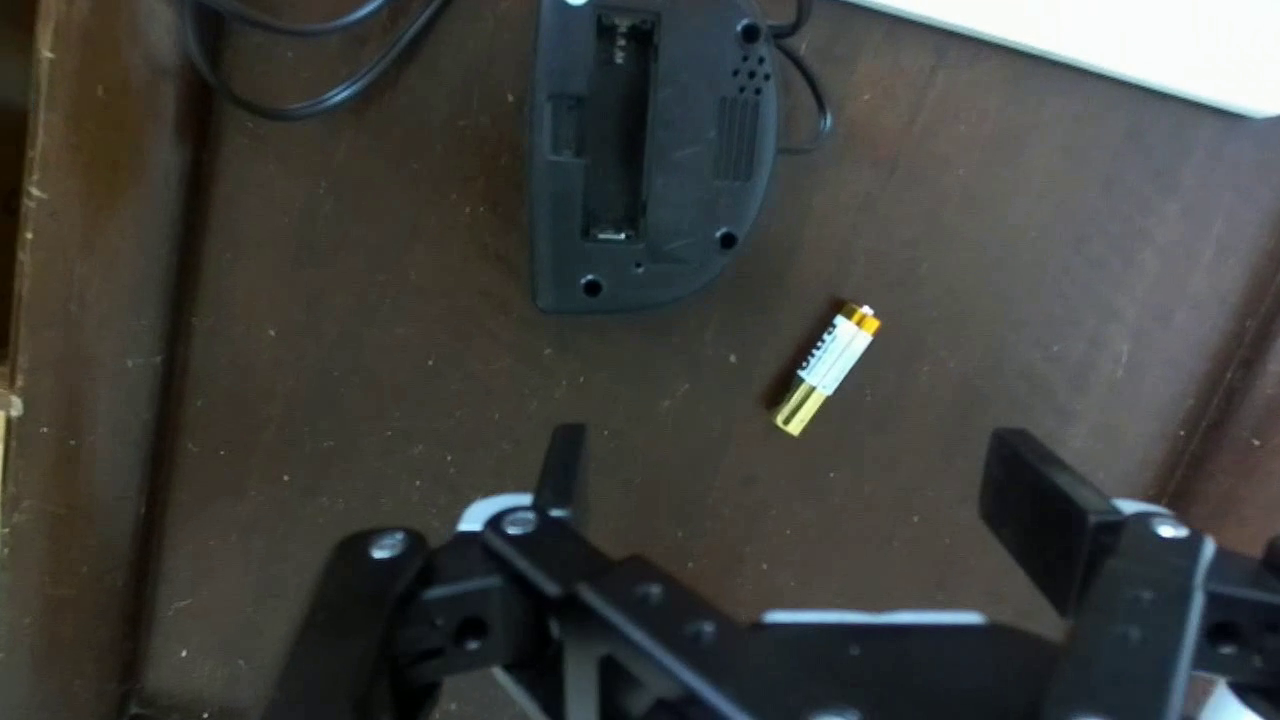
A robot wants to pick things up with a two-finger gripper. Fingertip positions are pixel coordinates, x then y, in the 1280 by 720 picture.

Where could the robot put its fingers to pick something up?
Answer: [[778, 340], [860, 388]]

